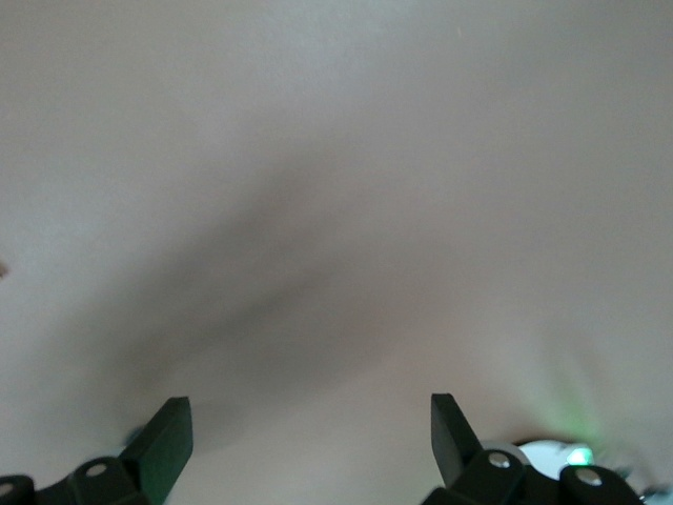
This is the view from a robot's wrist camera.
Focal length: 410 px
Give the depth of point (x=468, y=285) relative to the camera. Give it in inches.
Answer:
19.5 in.
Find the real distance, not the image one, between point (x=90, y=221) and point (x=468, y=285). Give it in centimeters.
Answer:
43.4 cm.
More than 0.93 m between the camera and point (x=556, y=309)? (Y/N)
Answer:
N.
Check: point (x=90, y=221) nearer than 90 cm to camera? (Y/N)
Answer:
Y.
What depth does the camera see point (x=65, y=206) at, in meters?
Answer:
0.424 m.
